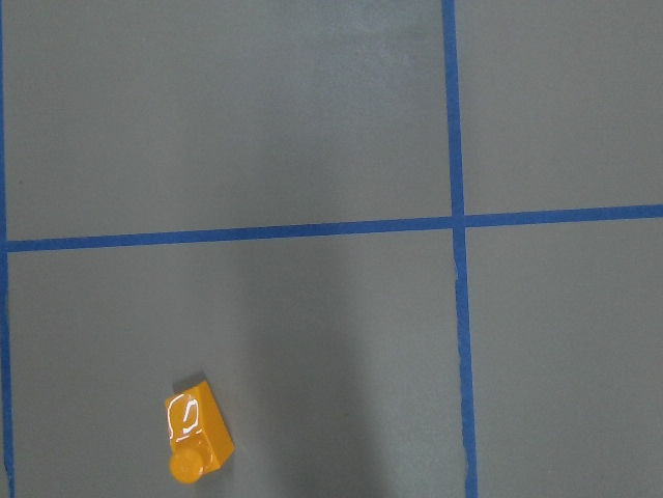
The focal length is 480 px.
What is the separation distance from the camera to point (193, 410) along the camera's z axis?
38.1 cm

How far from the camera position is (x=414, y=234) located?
1.271 ft

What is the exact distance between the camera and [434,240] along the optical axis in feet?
1.265

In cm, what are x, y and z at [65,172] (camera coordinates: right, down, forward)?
(-23.5, -6.6, 42.0)

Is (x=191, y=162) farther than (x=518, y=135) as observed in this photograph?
Yes

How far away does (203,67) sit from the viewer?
0.407 meters

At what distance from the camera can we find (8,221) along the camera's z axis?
426mm

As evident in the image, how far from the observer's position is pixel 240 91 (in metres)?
0.403

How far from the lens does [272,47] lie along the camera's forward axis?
40.1cm

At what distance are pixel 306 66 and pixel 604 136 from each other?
24.3cm

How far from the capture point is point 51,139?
0.422 m

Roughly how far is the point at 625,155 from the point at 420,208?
0.162m

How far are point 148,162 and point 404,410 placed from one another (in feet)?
0.980

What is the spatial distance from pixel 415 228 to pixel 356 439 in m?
0.178

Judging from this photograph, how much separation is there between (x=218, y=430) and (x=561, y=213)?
1.061ft

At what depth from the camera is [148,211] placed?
41.2 cm

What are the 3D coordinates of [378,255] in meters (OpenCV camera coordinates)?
(0.037, 0.007, 0.390)

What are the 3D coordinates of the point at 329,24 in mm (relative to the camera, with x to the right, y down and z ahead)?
(-2, -184, 395)

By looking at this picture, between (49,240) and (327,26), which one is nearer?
(327,26)

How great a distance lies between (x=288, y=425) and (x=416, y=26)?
1.127 ft

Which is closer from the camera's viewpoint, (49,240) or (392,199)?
(392,199)
